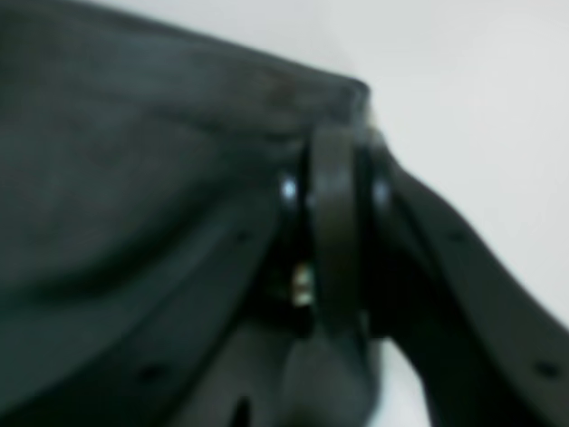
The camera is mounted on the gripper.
What's the length of the vector from the point at column 500, row 112 to the point at column 168, row 354? (in centimetres) Round it.
9 cm
How distant is the point at column 500, row 219 from the point at column 541, row 143? (in centimetres) Round it.
2 cm
Work out whether the point at column 541, row 143 or the point at column 168, row 354 is the more distant one.
the point at column 541, row 143
How far from the camera would you say the point at column 500, row 112 is? (in centimetres) Round it.
11 cm
Which has the lower depth value, the point at column 500, row 219 or the point at column 205, row 292?
the point at column 205, row 292
Compute the depth of the point at column 541, row 75 in camera coordinates. (in centimetres) Round it.
11 cm
